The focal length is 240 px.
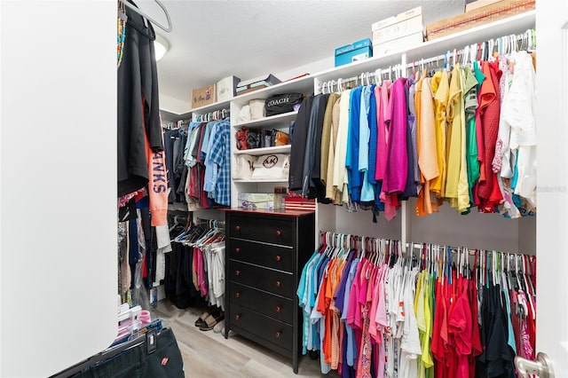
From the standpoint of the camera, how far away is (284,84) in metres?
2.01

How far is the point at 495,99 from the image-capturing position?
115 centimetres

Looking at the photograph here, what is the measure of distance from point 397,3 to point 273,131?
130 centimetres

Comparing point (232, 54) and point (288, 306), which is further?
point (232, 54)

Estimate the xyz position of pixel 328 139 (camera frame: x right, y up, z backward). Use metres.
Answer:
(0.30, 0.33, -1.57)

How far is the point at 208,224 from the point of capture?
110 inches

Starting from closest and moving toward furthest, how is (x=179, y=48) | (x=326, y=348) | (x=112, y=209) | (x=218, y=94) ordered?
(x=112, y=209) < (x=326, y=348) < (x=179, y=48) < (x=218, y=94)

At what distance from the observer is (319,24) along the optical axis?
179 cm

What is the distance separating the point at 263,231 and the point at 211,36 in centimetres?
163

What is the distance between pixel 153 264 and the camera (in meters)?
2.24

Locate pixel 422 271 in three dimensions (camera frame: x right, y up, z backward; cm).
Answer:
(84, -50, -144)

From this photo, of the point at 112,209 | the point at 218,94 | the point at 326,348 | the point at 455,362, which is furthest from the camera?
the point at 218,94

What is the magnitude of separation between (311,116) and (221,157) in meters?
1.05

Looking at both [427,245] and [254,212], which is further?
[254,212]

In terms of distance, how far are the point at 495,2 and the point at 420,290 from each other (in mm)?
1642

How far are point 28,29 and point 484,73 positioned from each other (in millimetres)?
1650

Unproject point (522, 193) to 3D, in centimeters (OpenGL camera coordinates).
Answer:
(102, -2, -101)

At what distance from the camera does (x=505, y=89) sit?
1.13m

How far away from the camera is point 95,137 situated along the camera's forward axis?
16.9 inches

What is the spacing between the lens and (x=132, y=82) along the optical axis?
841mm

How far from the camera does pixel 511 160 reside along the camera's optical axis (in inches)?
42.8

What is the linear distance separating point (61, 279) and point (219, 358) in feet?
6.47

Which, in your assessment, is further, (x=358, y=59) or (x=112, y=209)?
(x=358, y=59)
